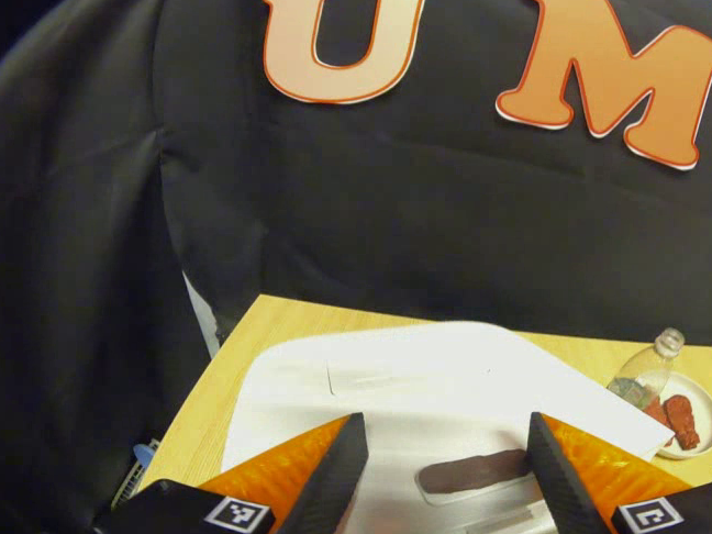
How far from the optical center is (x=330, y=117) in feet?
1.773

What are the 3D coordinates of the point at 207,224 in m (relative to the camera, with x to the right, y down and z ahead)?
(-0.358, -0.114, 0.778)

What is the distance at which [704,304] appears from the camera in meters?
0.471

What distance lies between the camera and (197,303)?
93.1 centimetres

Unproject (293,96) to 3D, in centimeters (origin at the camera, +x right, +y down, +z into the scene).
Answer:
(-12.4, -32.9, 53.7)

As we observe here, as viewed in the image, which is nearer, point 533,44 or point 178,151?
point 533,44

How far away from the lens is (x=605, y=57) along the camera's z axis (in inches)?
12.79

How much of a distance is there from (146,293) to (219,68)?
568mm

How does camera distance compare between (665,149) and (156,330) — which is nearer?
(665,149)

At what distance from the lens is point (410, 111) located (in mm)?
489

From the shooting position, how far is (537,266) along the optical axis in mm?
567

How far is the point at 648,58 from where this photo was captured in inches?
11.52

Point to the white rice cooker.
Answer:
[424, 379]

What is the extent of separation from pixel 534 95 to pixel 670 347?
42.3 centimetres

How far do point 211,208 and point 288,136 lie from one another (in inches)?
11.15

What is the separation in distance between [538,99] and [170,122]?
0.709 meters

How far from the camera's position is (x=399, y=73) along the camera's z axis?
1.496 ft

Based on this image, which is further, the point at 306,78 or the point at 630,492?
the point at 306,78
